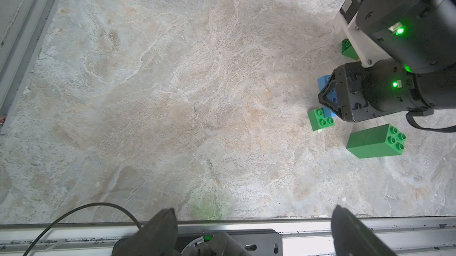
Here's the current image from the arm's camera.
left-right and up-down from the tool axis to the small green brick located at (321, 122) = 4 inches to the right, 3 inches down
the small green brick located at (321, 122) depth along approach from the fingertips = 8 inches
